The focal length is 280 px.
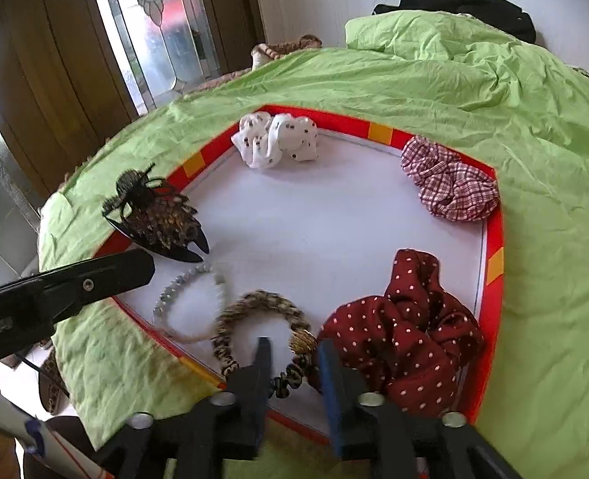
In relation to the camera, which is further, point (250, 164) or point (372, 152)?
point (372, 152)

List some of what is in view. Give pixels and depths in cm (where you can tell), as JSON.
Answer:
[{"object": "green sheet", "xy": [455, 83], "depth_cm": 35.9}, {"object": "red-rimmed tray", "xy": [494, 235], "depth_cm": 16.8}, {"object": "leopard bracelet", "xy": [263, 320]}]

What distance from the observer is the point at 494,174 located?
20.5cm

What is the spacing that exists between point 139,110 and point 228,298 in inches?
35.19

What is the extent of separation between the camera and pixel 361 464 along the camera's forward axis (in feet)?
0.313

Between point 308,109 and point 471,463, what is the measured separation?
316mm

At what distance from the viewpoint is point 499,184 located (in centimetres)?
23.6

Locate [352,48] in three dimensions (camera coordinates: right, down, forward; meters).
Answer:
(0.135, -0.465, 0.534)

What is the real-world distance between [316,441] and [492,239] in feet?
0.596

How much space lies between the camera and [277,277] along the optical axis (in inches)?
6.82

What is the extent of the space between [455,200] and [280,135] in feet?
0.492

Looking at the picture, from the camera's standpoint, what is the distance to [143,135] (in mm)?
363

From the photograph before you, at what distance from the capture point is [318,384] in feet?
0.380

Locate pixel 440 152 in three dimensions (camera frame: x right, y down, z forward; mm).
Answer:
(126, -80, 208)

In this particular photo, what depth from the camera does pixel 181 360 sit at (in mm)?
129

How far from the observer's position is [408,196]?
21.8cm

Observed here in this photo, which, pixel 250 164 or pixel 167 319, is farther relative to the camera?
pixel 250 164

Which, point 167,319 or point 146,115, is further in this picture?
point 146,115
